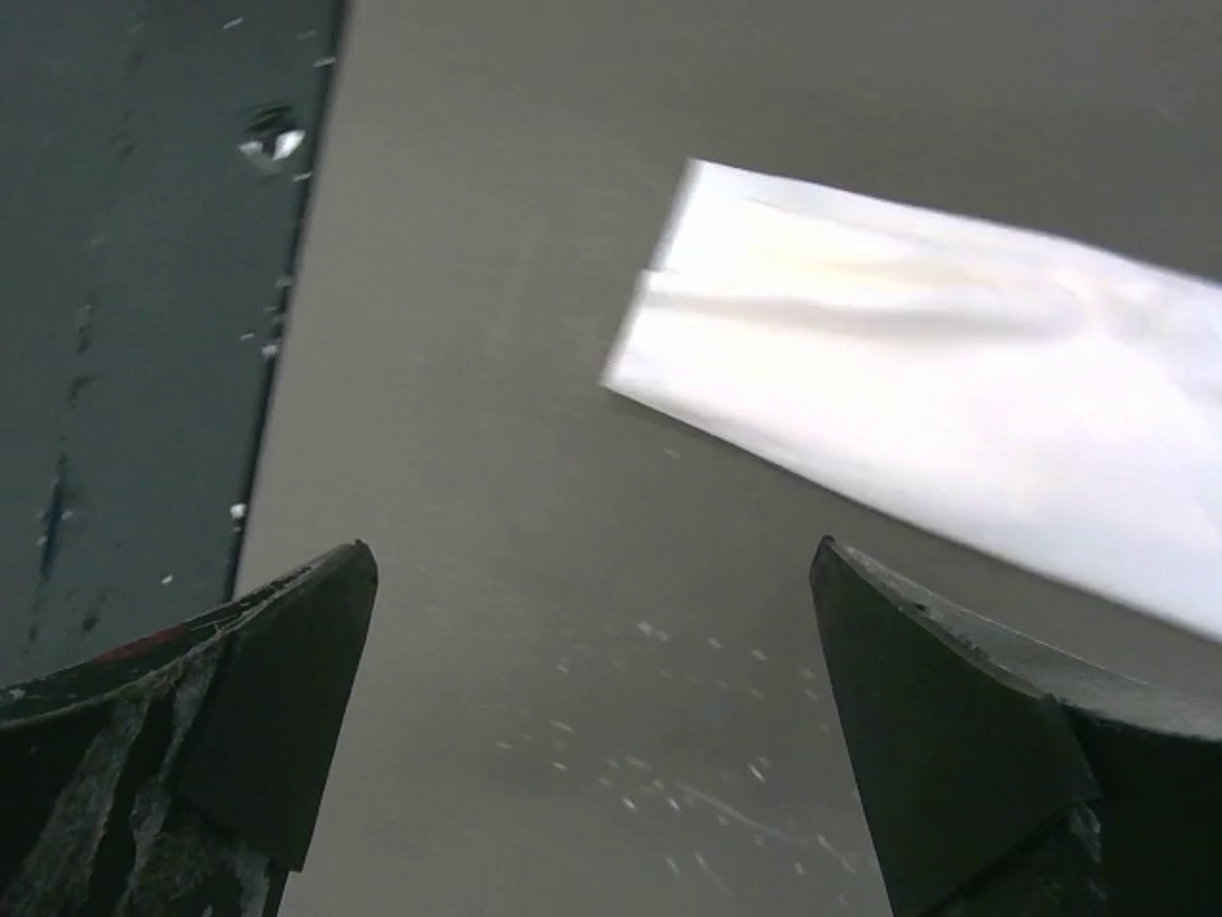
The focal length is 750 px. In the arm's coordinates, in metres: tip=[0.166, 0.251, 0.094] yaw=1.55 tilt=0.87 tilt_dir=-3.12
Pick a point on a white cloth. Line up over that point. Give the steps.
White cloth: pixel (1007, 390)
Spot straight below the gripper: (609, 527)
Offset right in the picture ≈ 0.121 m
Offset up in the picture ≈ 0.043 m
Picture right, in the arm's axes = (cos(yaw), sin(yaw)) = (cos(1.55), sin(1.55)) = (0.021, 1.000)
Picture up, in the arm's axes = (-sin(yaw), cos(yaw)) = (-1.000, 0.021)
Move = offset right · picture right + offset up · picture up = 0.121 · (0.021, 1.000) + 0.043 · (-1.000, 0.021) = (-0.040, 0.122) m
Goal = tip + move = (0.166, 0.251) + (-0.040, 0.122) = (0.126, 0.373) m
Length of the move = √((-0.040)² + 0.122²) = 0.128 m
Lined up before the move (within 0.02 m)? 0.128 ≥ 0.02, so no
